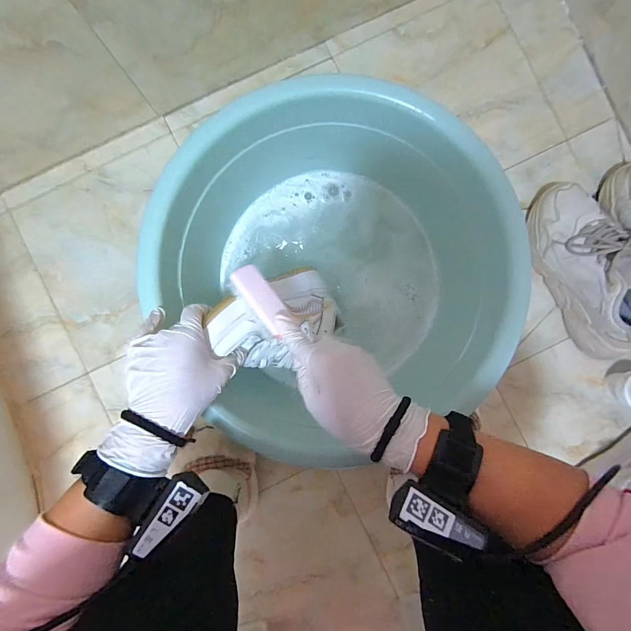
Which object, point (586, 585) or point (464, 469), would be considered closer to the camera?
point (586, 585)

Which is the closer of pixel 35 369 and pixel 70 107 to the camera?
pixel 70 107

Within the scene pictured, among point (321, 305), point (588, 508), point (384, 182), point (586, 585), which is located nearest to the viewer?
point (586, 585)

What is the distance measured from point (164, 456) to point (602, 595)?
1.031 ft

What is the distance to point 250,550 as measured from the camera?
54.3 centimetres

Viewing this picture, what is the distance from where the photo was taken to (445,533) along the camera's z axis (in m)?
0.256

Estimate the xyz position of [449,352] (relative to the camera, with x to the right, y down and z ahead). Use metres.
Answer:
(0.182, 0.050, 0.464)

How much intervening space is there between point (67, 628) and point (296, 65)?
735 mm

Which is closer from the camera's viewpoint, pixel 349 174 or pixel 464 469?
pixel 464 469

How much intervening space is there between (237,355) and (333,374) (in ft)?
0.406

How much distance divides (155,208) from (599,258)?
0.600 meters

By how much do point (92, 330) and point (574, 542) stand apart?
26.02 inches

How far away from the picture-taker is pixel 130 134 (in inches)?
22.37

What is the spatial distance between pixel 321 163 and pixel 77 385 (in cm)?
54.0

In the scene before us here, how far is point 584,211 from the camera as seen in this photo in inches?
20.25

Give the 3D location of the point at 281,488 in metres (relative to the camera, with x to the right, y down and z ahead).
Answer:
(-0.057, 0.285, 0.564)

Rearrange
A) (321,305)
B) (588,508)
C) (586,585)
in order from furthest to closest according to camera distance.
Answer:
(321,305)
(588,508)
(586,585)

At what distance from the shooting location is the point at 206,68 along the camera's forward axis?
523 millimetres

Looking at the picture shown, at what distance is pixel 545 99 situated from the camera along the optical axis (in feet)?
1.895

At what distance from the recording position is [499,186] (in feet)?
1.297

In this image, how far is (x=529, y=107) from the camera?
1.885 feet

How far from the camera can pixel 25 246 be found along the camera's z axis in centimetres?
57.0

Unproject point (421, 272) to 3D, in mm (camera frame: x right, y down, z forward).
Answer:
(165, -67, 534)
